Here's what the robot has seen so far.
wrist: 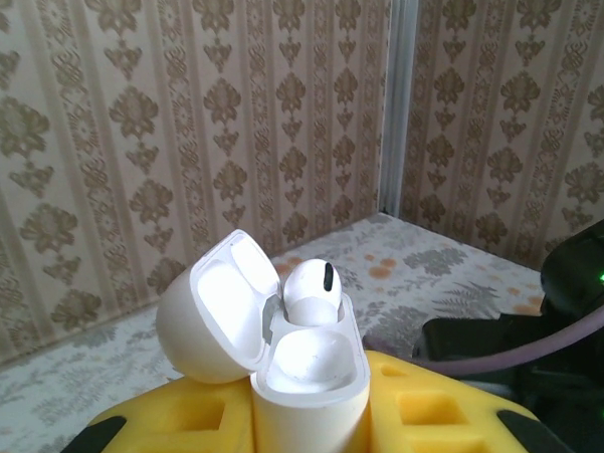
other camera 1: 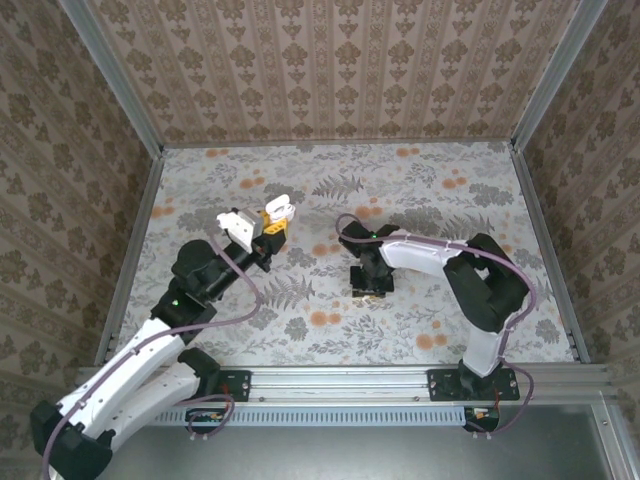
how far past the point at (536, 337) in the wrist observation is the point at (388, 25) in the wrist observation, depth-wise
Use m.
0.587 metres
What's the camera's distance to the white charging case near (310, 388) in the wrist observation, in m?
0.066 metres
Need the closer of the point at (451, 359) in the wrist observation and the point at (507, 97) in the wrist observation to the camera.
the point at (451, 359) in the wrist observation
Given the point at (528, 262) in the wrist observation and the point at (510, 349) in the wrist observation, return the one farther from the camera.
the point at (528, 262) in the wrist observation
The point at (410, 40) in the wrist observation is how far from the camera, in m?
0.820 metres
